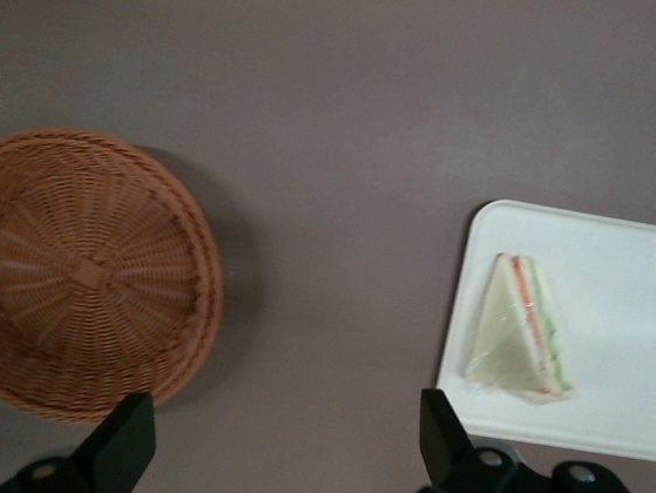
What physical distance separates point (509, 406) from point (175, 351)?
37.5cm

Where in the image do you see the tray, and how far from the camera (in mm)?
[641, 355], 495 mm

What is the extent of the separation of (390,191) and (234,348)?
0.798 ft

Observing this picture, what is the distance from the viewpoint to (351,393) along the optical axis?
1.696 ft

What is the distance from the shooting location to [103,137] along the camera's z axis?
0.424 m

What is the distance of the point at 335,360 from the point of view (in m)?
0.512

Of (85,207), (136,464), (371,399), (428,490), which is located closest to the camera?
(428,490)

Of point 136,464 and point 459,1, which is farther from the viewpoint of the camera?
point 459,1

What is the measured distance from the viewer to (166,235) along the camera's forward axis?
479 millimetres

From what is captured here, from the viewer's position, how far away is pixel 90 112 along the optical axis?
0.478 metres

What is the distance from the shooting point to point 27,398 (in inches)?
18.87

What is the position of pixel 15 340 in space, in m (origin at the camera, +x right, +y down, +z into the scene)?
(-0.333, 0.101, 0.501)

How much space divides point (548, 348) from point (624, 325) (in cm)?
8.9

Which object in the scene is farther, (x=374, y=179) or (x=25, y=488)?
(x=374, y=179)

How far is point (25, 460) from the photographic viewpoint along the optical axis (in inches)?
21.37

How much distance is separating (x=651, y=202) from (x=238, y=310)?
1.520 feet

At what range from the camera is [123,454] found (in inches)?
4.89

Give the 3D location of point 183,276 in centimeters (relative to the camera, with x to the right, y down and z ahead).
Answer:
(-15.1, 3.1, 48.6)

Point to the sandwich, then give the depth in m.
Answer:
(523, 330), 0.494 m

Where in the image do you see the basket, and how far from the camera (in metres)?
(82, 272), 0.490 metres
